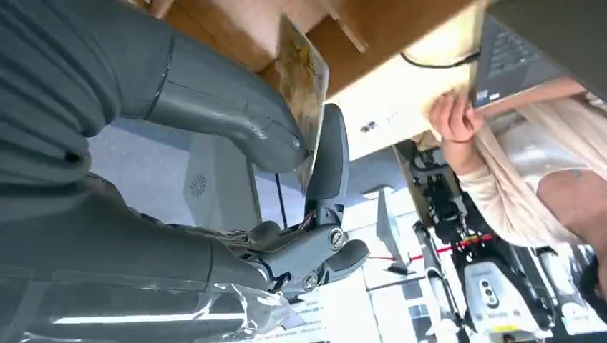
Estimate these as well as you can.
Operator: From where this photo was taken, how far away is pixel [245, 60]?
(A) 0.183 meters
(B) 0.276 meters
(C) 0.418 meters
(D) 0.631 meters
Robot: (B) 0.276 meters
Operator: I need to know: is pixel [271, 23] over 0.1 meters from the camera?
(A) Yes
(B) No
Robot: (A) Yes
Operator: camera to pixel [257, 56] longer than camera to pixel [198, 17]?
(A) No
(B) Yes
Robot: (B) Yes
